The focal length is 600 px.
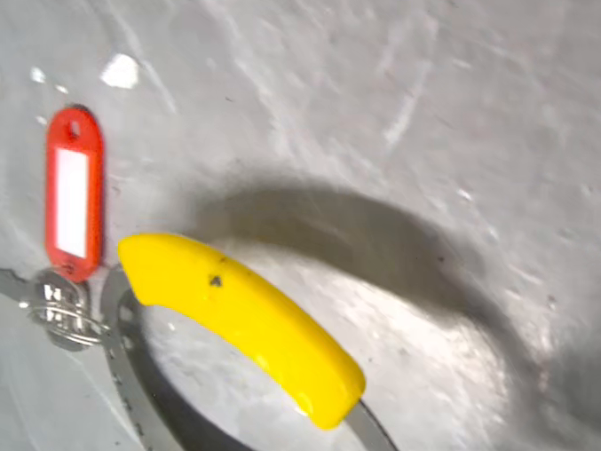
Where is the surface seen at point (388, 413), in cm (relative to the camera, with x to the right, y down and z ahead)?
(2.2, 4.3, 14.3)

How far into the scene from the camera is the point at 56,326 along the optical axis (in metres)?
0.218

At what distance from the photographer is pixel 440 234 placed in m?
0.128

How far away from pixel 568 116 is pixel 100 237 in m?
0.142

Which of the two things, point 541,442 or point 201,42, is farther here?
point 201,42

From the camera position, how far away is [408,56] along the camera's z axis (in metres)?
0.127

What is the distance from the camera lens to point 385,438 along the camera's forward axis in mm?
138

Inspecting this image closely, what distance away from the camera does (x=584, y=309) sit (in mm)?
111

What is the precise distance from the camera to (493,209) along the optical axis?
0.120m

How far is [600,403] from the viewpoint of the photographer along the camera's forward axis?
11.1 centimetres

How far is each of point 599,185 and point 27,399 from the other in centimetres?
20.7

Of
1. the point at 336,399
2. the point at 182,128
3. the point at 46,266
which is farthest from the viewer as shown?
the point at 46,266

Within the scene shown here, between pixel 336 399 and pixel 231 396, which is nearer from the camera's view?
pixel 336 399

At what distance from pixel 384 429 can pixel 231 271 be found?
5.2cm

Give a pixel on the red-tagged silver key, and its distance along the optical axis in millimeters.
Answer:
(74, 193), 197 millimeters

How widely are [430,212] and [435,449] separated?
0.053 m

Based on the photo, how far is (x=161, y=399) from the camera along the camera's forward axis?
19.2cm

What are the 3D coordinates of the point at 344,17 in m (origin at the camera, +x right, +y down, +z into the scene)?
(0.011, -0.043, 0.135)
